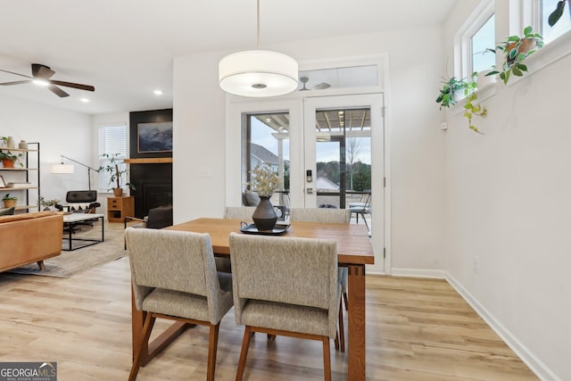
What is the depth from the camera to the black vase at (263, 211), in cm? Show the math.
Edges: (264, 195), (264, 231)
Actual span across the line of sight: about 23.6 cm
Span in the image = 231 - 195 = 36 px
Focal length: about 280 px
Distance = focal length * actual span / span in the image = 280 * 23.6 / 36 = 183.6 cm
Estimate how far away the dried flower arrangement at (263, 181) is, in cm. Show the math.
Edges: (263, 165), (263, 196)
Actual span across the line of sight: about 20.2 cm
Span in the image = 196 - 165 = 31 px
Distance = focal length * actual span / span in the image = 280 * 20.2 / 31 = 182.5 cm
